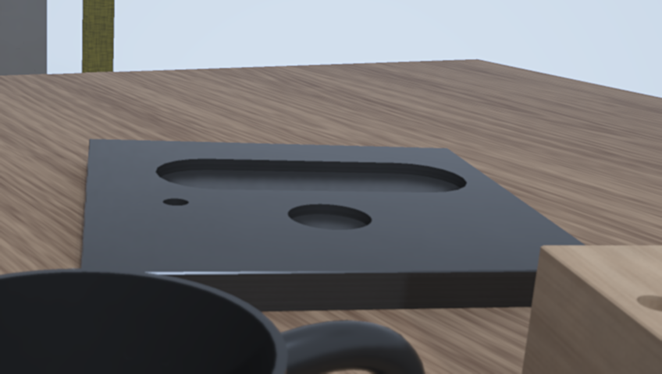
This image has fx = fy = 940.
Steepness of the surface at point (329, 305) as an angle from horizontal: 90°
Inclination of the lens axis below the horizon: 15°
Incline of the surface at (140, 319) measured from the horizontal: 87°
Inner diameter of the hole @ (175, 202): 0.011 metres
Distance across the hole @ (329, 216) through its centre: 0.035 metres
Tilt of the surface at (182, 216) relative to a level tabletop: 0°
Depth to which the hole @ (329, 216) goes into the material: 0.005 metres
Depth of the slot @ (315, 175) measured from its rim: 0.006 metres
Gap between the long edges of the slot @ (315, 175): 0.054 metres
